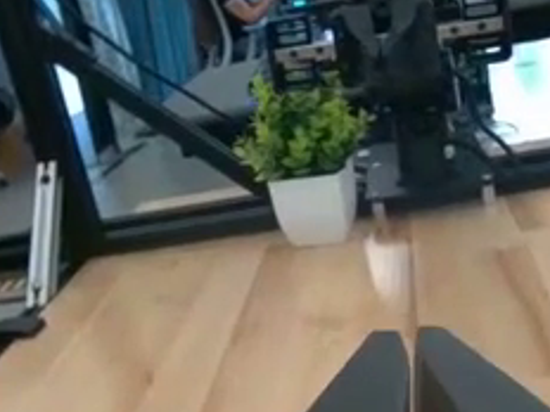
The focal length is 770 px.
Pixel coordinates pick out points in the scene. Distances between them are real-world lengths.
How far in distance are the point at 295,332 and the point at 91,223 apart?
331 mm

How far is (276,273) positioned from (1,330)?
0.758ft

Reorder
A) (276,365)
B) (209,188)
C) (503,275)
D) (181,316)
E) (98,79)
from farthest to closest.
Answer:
(209,188)
(98,79)
(181,316)
(503,275)
(276,365)

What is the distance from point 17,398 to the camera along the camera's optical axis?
54.9 centimetres

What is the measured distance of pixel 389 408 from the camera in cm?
7.7

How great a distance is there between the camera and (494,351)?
469 mm

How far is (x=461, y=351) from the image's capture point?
0.311ft

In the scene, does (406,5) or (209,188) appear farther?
(209,188)

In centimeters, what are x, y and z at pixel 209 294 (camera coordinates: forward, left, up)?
(65.3, 5.3, -7.5)

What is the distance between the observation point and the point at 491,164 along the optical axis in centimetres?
74.1

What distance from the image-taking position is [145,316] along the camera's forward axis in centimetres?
63.8

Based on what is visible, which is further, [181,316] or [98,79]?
[98,79]

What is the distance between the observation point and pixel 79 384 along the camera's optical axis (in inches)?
21.57

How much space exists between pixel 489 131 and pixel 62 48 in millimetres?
414

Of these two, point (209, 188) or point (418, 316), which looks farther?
point (209, 188)

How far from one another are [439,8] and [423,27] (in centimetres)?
4.4

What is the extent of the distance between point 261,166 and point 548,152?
29.1cm

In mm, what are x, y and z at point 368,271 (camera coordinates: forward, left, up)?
(629, -78, -54)

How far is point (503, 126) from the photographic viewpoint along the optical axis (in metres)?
0.805

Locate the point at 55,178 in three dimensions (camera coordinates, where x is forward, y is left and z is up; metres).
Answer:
(0.773, 0.212, 0.026)

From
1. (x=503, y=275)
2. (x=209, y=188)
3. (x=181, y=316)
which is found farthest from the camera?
(x=209, y=188)

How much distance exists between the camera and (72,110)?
0.788 metres

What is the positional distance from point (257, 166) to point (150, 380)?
0.234m
